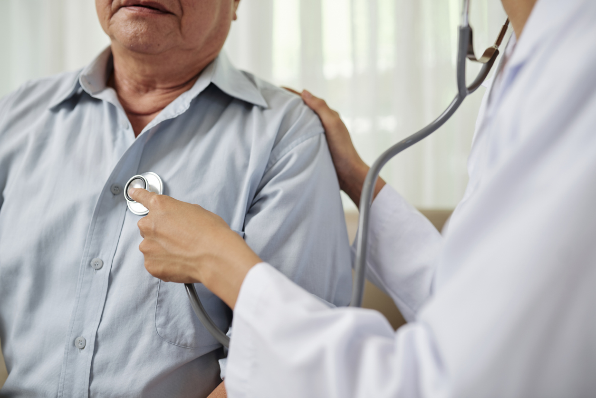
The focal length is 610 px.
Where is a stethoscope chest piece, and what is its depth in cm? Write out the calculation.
Position in the image: (143, 184)
Edge pixels: (129, 209), (154, 172)
Apparent size = sqrt((154 - 129)^2 + (209 - 172)^2) = 45 px
Physical size: about 4.7 cm
Distance = focal length * physical size / apparent size = 610 * 4.7 / 45 = 63.7 cm
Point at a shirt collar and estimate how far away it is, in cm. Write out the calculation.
Position in the image: (208, 75)
Edge pixels: (58, 92), (257, 84)
Apparent size = sqrt((257 - 58)^2 + (92 - 84)^2) = 199 px
Physical size: about 23.8 cm
Distance = focal length * physical size / apparent size = 610 * 23.8 / 199 = 73.0 cm
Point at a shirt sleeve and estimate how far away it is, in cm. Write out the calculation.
Position in the image: (303, 217)
Edge pixels: (293, 127), (318, 295)
Apparent size = sqrt((318 - 293)^2 + (295 - 127)^2) = 170 px
Physical size: about 18.1 cm
Distance = focal length * physical size / apparent size = 610 * 18.1 / 170 = 64.9 cm
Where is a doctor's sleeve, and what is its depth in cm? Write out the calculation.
Position in the image: (400, 251)
Edge pixels: (387, 184), (413, 318)
Apparent size = sqrt((413 - 387)^2 + (318 - 184)^2) = 136 px
Physical size: about 15.5 cm
Distance = focal length * physical size / apparent size = 610 * 15.5 / 136 = 69.5 cm
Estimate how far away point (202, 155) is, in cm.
67.2
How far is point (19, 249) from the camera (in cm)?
65.4
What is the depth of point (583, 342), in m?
0.412
